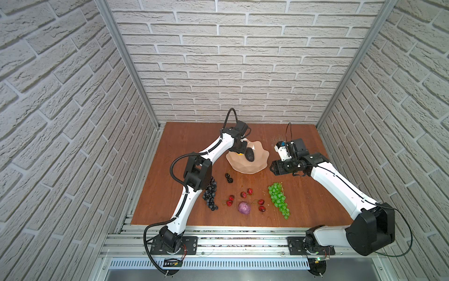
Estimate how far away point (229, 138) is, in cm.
73.3
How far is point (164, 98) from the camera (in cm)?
110.7
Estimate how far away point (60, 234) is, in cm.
54.7
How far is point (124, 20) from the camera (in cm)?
77.4
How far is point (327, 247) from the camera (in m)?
0.753
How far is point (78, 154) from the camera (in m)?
0.607
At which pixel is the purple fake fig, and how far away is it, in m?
(244, 208), 0.818 m
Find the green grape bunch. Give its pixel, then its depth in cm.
(276, 190), 88.4 cm
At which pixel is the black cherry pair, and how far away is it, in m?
(229, 180), 0.941 m
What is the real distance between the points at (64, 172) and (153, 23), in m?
0.710
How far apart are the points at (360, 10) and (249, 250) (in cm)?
117.4
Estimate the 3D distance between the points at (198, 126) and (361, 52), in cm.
103.1
